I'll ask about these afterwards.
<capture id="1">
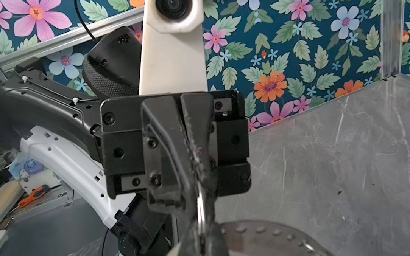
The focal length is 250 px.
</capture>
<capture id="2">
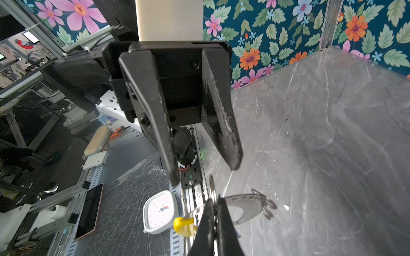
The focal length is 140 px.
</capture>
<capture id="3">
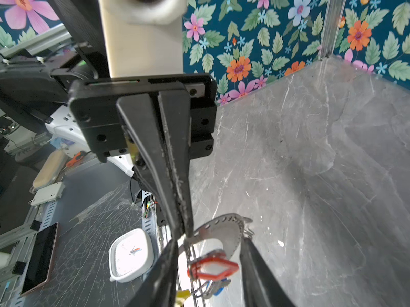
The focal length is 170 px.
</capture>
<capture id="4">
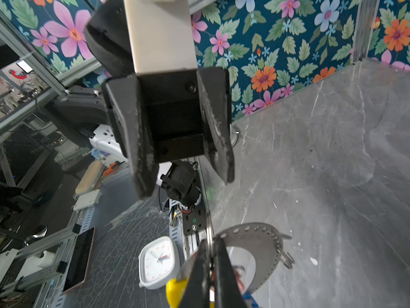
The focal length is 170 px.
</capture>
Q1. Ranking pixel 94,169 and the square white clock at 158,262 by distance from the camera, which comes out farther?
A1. Pixel 94,169

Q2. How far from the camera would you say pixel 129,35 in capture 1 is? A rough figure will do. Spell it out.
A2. Twenty-four centimetres

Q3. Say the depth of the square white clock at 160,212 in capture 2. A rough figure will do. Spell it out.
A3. Forty-one centimetres

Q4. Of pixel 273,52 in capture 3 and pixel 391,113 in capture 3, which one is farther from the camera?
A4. Pixel 273,52 in capture 3

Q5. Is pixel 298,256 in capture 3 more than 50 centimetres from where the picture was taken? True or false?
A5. False

